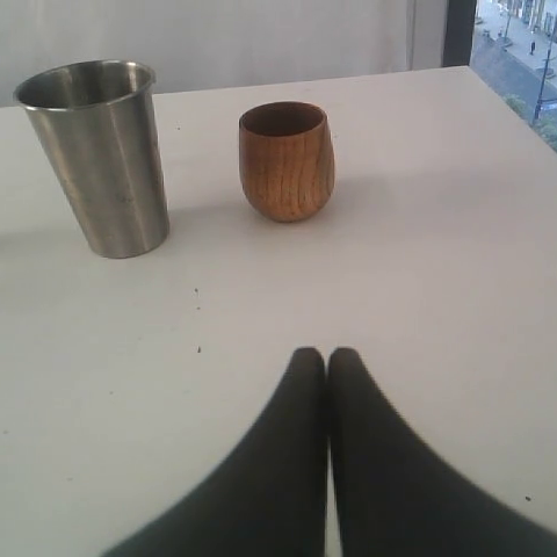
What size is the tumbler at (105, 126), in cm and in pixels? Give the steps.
True size ~ 14.4 cm
Edge pixels: (74, 63), (163, 242)
Size in pixels = sqrt((163 - 74)**2 + (242 - 63)**2) = 200 px
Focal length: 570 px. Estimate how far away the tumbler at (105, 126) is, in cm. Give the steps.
Depth = focal length * true size / size in pixels = 570 * 14.4 / 200 = 41.0 cm
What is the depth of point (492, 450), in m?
0.300
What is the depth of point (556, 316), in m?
0.380
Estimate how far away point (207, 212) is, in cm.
49.9
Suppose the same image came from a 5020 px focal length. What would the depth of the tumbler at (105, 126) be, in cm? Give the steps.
Depth = focal length * true size / size in pixels = 5020 * 14.4 / 200 = 361.4 cm
